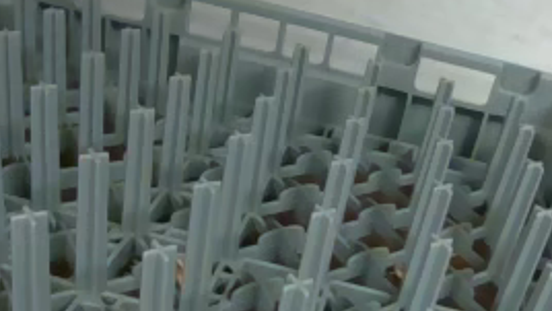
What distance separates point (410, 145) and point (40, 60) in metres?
0.294

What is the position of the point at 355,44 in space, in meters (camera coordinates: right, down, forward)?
(0.066, -0.090, 0.548)

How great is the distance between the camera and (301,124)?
55.7 centimetres

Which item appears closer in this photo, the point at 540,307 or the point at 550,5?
the point at 540,307

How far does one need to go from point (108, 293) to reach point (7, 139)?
0.157 metres

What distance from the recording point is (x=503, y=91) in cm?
51.2

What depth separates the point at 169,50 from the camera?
56.2cm

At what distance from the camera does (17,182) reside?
41.4cm

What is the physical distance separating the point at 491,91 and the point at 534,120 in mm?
42

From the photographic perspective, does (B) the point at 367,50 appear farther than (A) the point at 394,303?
Yes

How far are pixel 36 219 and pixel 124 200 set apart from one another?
118 mm

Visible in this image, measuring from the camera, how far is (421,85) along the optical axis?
53.6 cm

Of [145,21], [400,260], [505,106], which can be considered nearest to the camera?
[400,260]

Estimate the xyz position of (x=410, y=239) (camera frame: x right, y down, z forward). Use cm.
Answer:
(8.4, 5.2, 40.5)

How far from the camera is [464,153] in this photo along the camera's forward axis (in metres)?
0.544

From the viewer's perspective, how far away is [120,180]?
43.1 centimetres

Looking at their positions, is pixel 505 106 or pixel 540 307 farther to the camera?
pixel 505 106

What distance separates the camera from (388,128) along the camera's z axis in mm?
552

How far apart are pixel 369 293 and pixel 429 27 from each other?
0.974ft

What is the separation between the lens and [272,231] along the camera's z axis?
39.6 cm

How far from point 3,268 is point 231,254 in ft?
0.377

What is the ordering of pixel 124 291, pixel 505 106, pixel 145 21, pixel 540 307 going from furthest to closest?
1. pixel 145 21
2. pixel 505 106
3. pixel 124 291
4. pixel 540 307

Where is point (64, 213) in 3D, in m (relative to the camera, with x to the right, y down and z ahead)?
(-0.119, 0.033, 0.397)
